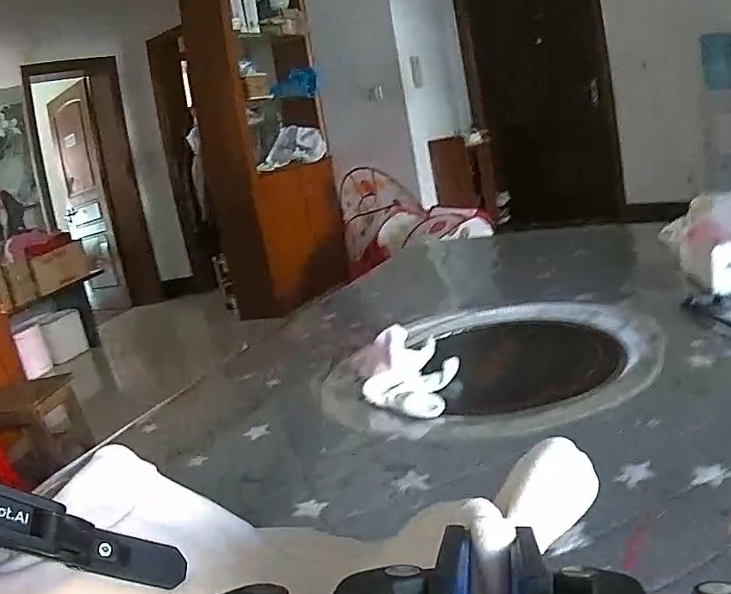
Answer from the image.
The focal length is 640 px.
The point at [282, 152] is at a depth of 3.86m.
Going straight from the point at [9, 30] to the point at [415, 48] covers 2.83m.
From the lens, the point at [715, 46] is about 3.57m away.
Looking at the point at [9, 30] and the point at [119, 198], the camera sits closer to the point at [9, 30].
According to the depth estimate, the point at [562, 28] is 4.15m from the camera.
